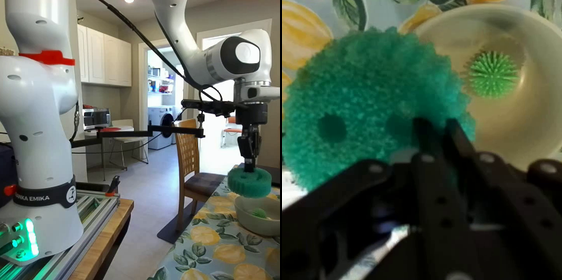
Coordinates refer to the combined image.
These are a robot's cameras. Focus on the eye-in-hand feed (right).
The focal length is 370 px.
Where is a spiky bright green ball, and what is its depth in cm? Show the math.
Pixel: (492, 75)
Edge pixels: (467, 74), (518, 74)
Apparent size = 518 - 467 = 51 px
Real size ≈ 4.3 cm
Distance from the camera = focal length × real size / apparent size = 370 × 4.3 / 51 = 31.2 cm
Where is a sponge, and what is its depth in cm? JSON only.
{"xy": [360, 88], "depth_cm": 16.5}
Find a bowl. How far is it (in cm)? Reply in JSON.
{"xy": [552, 83], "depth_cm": 30.5}
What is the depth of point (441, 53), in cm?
32.2
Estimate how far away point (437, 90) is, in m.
0.164
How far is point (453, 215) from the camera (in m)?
0.090
